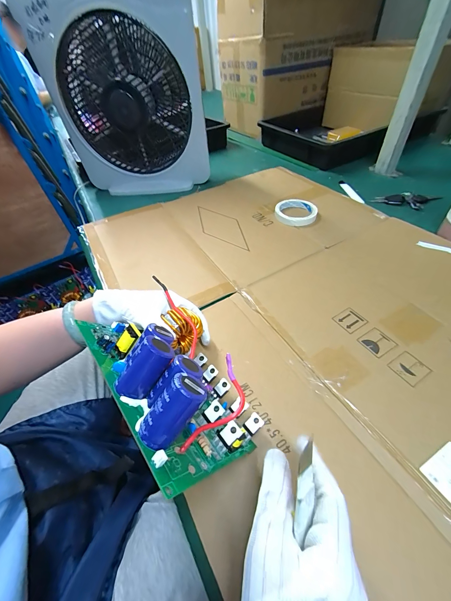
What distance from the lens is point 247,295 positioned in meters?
0.431

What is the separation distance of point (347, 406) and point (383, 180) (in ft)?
2.395

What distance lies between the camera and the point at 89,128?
0.678 meters

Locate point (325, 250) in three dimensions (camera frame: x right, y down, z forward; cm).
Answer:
(20.1, -10.1, 50.3)

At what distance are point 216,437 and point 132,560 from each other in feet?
0.708

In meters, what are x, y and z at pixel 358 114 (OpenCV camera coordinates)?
(0.480, -0.674, 0.905)

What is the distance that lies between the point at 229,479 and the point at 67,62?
0.889 metres

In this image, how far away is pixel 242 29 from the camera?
82.2cm

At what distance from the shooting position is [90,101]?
63.5 centimetres

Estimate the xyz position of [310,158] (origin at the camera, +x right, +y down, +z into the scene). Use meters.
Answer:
(0.272, -0.452, 0.798)

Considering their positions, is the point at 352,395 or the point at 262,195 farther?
the point at 262,195

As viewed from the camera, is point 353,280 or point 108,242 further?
point 108,242

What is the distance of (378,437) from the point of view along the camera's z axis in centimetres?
27.5

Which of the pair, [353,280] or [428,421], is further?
[353,280]

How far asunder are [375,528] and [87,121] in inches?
37.59

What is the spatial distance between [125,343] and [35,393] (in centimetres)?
36.1

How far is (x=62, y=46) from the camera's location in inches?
22.13

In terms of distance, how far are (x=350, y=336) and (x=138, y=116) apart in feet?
2.314

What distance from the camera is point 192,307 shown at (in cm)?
34.9

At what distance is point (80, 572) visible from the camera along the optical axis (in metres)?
0.283

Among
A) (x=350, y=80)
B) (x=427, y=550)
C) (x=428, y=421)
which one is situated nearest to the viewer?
(x=427, y=550)

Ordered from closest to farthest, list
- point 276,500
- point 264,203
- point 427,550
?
point 276,500 < point 427,550 < point 264,203

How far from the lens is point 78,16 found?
1.707 feet
